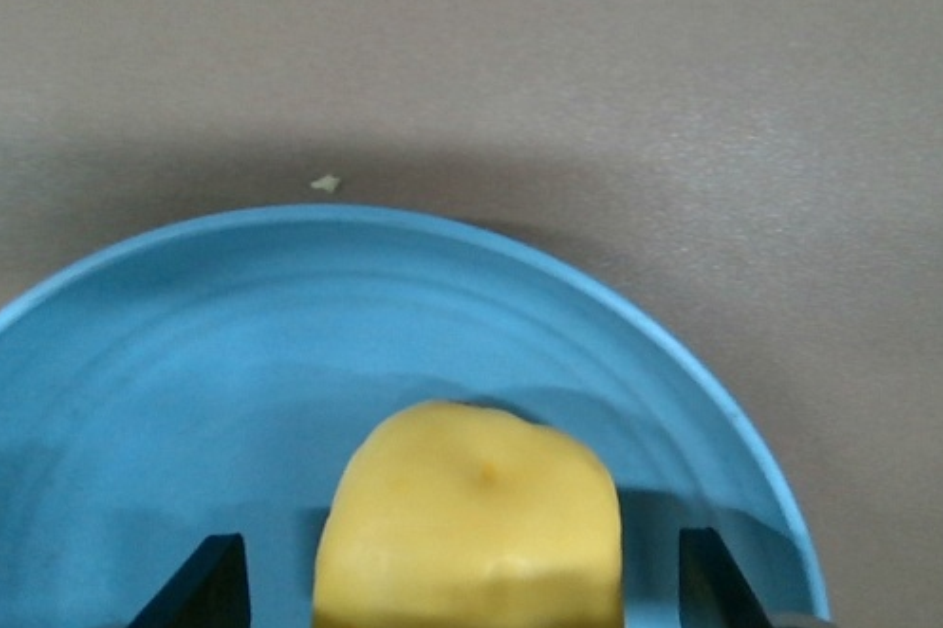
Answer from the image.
<question>Relative to the blue plate at (147, 395), is steering to the left a move away from or toward it?</question>
<answer>toward</answer>
<question>Measuring x from the photo's centre, increasing to the right, is the blue plate at (147, 395)'s horizontal error positive or negative?</question>
<answer>negative</answer>
